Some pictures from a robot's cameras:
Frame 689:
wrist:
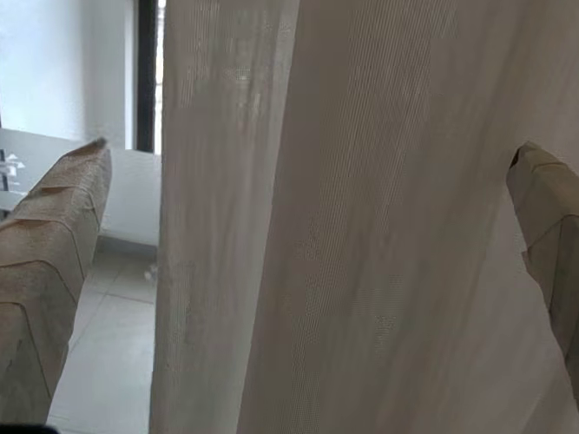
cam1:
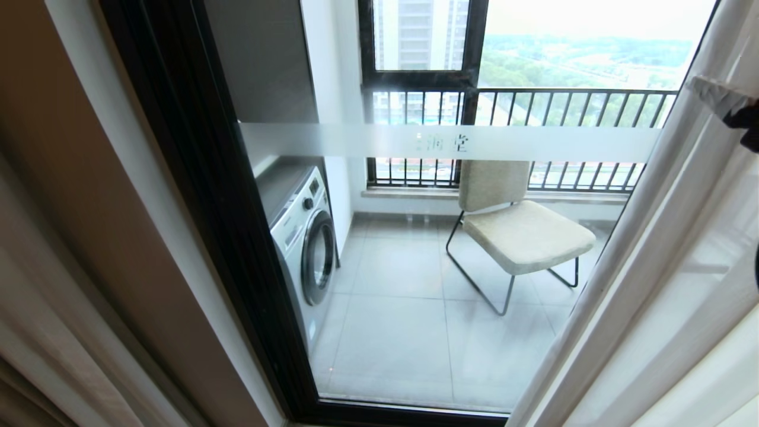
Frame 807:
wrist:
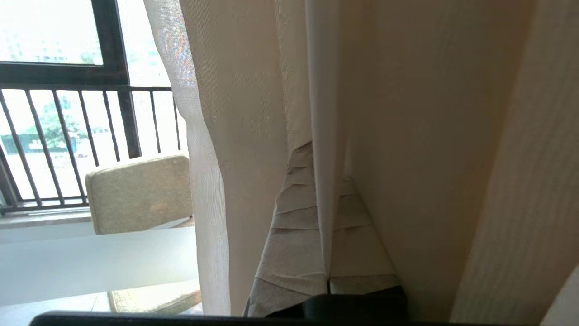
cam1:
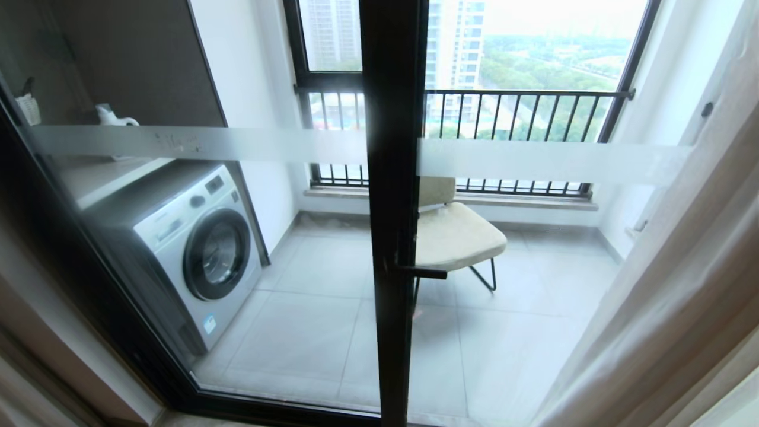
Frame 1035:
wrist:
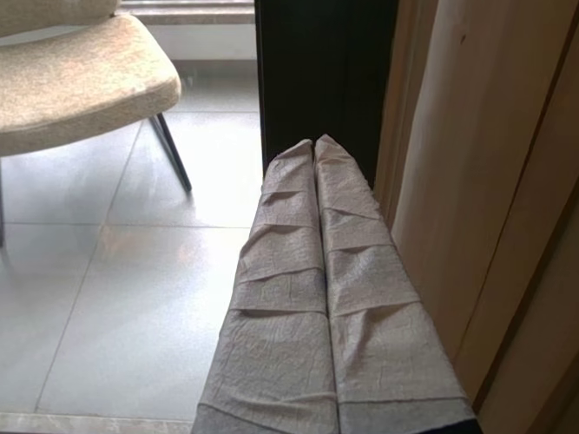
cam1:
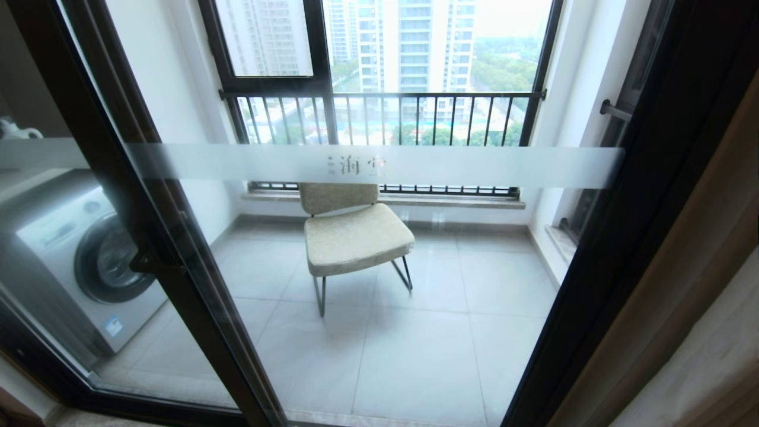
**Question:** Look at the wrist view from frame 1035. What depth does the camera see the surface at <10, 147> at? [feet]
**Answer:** 4.3 feet

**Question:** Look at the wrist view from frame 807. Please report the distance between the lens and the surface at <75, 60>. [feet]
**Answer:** 5.0 feet

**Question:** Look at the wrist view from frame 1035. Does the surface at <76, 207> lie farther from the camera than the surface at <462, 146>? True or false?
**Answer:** True

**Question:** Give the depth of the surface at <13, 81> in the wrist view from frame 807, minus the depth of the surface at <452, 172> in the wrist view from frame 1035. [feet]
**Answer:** 3.9 feet

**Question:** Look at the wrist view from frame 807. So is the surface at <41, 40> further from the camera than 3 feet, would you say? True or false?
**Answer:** True

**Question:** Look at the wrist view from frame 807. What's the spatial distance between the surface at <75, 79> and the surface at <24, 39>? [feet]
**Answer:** 0.9 feet

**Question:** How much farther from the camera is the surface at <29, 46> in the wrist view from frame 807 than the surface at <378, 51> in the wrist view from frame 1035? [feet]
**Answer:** 3.2 feet

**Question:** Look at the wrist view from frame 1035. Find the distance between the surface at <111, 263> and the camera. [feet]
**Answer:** 4.9 feet

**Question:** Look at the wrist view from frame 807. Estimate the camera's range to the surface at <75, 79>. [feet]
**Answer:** 5.1 feet

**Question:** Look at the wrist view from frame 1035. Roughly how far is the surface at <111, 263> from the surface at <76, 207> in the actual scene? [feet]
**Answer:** 0.8 feet

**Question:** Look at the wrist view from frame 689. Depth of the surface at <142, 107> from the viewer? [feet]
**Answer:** 6.5 feet

